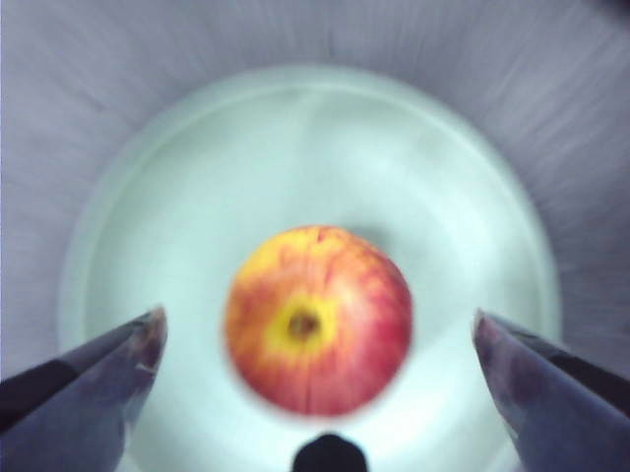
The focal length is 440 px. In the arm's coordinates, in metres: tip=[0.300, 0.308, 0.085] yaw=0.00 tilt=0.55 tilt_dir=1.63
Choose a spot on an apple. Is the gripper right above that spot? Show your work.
Apple: pixel (317, 320)
Spot straight below the gripper: (322, 320)
Gap right in the picture ≈ -0.002 m
Gap up in the picture ≈ 0.000 m
Picture right, in the arm's axes = (cos(yaw), sin(yaw)) = (cos(0.00), sin(0.00)) = (1.000, 0.000)
Picture up, in the arm's axes = (-sin(yaw), cos(yaw)) = (0.000, 1.000)
Move = gap right · picture right + gap up · picture up = -0.002 · (1.000, 0.000) + 0.000 · (0.000, 1.000) = (-0.002, 0.000) m
Target = tip + move = (0.300, 0.308) + (-0.002, 0.000) = (0.298, 0.308) m
Length of the move = √((-0.002)² + 0.000²) = 0.002 m
Lined up (within 0.02 m)? 0.002 < 0.02, so yes
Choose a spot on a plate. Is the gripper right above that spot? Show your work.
Plate: pixel (463, 206)
Spot straight below the gripper: (322, 320)
Gap right in the picture ≈ 0.059 m
Gap up in the picture ≈ 0.049 m
Picture right, in the arm's axes = (cos(yaw), sin(yaw)) = (cos(0.00), sin(0.00)) = (1.000, 0.000)
Picture up, in the arm's axes = (-sin(yaw), cos(yaw)) = (0.000, 1.000)
Move = gap right · picture right + gap up · picture up = 0.059 · (1.000, 0.000) + 0.049 · (0.000, 1.000) = (0.059, 0.049) m
Target = tip + move = (0.300, 0.308) + (0.059, 0.049) = (0.359, 0.357) m
Length of the move = √(0.059² + 0.049²) = 0.077 m
Lined up (within 0.02 m)? 0.077 ≥ 0.02, so no
